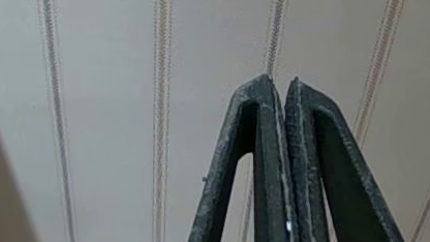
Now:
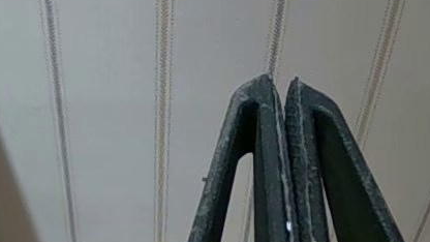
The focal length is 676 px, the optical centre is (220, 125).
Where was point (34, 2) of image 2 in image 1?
[32, 1]
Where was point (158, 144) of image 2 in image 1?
[157, 143]
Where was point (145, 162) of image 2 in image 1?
[143, 161]
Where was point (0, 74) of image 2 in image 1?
out of view
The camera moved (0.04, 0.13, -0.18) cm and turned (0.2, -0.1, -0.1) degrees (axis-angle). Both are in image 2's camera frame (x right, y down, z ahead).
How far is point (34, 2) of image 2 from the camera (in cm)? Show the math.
Match in image 1: (32, 1)
Lens distortion: small
Without the rotation = (32, 1) rotated by (-0.2, 0.1, 0.1) degrees = (34, 3)
Shift in y = 3 - 2 = 1 px, too small to triangulate
Depth by eye: about 70.5 cm
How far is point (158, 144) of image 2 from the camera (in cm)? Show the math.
Match in image 1: (157, 143)
Lens distortion: small
Without the rotation = (157, 143) rotated by (-0.2, 0.1, 0.1) degrees = (158, 145)
Shift in y = 145 - 144 = 1 px, too small to triangulate
Depth by eye: about 82.4 cm
